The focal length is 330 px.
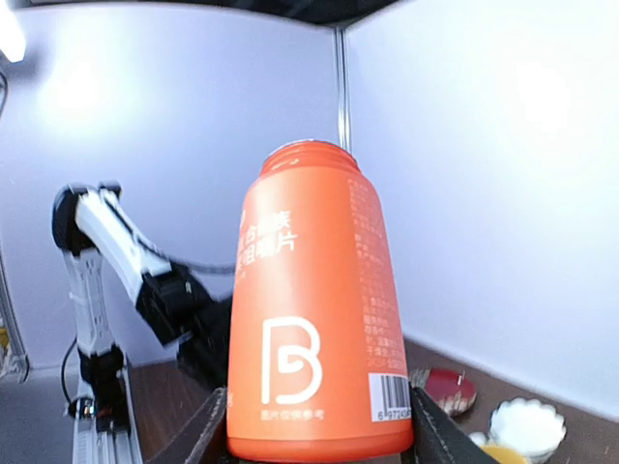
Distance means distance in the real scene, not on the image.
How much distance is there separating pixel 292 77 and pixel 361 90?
0.214 m

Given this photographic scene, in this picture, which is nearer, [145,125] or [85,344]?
[85,344]

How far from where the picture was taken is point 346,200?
9.5cm

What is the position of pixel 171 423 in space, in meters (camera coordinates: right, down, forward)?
(-0.266, 0.363, 0.500)

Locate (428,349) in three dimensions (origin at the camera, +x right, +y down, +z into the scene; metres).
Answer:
(0.294, 0.307, 0.768)

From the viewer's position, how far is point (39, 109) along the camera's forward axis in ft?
1.775

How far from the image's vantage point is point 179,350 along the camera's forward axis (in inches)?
13.43

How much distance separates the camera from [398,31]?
769 mm

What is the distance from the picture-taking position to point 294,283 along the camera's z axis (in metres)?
0.079

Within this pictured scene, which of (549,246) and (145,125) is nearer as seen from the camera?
(549,246)

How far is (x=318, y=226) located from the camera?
0.088 m

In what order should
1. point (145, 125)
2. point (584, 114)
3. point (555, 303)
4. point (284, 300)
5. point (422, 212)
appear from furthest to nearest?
point (422, 212) → point (145, 125) → point (555, 303) → point (584, 114) → point (284, 300)

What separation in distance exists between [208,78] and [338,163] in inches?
31.90

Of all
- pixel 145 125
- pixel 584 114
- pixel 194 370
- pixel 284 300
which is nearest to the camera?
pixel 284 300

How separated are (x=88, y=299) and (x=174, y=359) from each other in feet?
1.176

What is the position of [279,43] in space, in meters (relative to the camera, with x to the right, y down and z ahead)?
(-0.104, -0.550, 0.859)

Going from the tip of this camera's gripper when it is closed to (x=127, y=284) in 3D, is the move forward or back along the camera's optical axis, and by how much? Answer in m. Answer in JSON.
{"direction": "forward", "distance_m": 0.263}

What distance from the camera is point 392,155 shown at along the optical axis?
0.884 meters

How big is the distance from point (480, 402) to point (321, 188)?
646 millimetres

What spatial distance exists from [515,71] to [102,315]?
92.6 centimetres

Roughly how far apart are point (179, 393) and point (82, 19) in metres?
0.918

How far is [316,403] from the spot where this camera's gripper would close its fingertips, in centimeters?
3.4

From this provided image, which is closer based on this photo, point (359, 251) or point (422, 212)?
point (359, 251)

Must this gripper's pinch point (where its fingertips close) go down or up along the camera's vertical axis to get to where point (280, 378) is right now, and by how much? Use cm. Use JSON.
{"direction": "up", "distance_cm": 2.2}

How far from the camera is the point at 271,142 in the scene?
0.896m

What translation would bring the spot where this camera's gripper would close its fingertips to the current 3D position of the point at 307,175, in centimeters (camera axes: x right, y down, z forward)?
(-0.4, -7.1, 0.6)

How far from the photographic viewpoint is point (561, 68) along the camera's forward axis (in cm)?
45.5
